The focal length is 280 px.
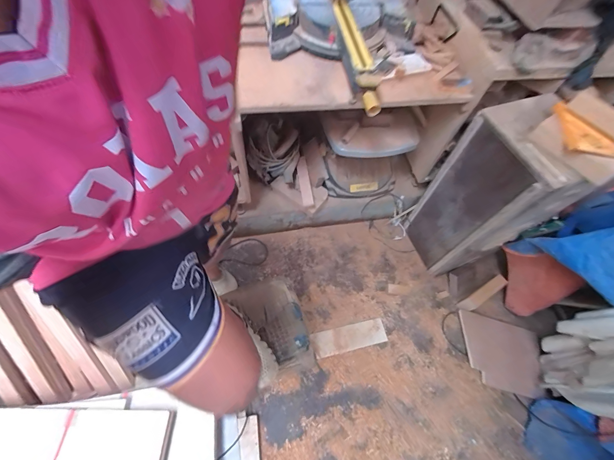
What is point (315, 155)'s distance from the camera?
1.35 meters

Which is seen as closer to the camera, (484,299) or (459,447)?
(459,447)

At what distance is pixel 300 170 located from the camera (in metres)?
1.35

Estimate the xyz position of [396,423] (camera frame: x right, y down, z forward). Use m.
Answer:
(0.361, 0.779, 1.120)

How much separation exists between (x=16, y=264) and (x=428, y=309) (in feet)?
4.67

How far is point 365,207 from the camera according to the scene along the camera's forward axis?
4.903 feet

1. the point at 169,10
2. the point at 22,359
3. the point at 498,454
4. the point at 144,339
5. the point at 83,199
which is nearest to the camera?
the point at 169,10

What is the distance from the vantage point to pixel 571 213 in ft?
3.45

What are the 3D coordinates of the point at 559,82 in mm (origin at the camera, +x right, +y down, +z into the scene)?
(828, -486, 911)

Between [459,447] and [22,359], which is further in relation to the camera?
[459,447]

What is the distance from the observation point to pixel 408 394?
3.856 feet

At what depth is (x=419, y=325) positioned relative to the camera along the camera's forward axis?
1.29 meters

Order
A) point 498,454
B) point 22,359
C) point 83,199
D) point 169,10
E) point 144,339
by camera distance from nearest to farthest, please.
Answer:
point 169,10 → point 83,199 → point 144,339 → point 22,359 → point 498,454

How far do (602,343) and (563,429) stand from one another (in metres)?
0.43

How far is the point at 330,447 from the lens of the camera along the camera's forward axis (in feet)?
3.52

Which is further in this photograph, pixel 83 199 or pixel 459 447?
pixel 459 447

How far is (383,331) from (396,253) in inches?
16.65

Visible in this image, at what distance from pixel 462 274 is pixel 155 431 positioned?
4.820ft

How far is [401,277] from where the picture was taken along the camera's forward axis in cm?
142.6

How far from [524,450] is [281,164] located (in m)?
1.53

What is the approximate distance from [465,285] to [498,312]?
0.726ft

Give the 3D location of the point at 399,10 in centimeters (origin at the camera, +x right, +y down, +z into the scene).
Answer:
(33.9, -80.4, 101.8)

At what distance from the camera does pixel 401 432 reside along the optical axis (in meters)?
1.10
